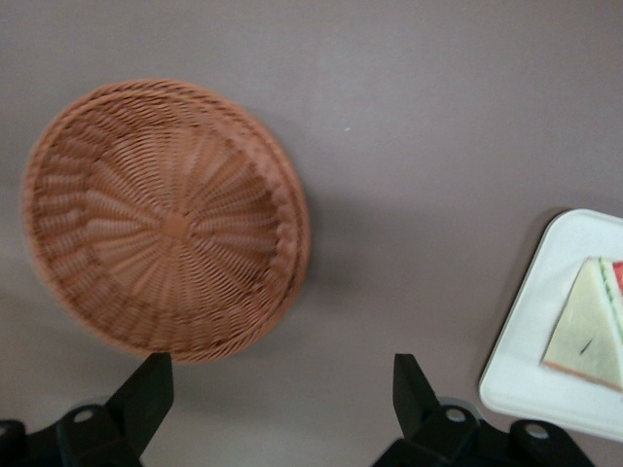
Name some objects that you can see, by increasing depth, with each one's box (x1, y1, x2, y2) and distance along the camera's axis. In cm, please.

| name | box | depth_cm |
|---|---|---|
| brown wicker basket | [23, 80, 310, 362] | 41.5 |
| white plate | [480, 209, 623, 441] | 46.8 |

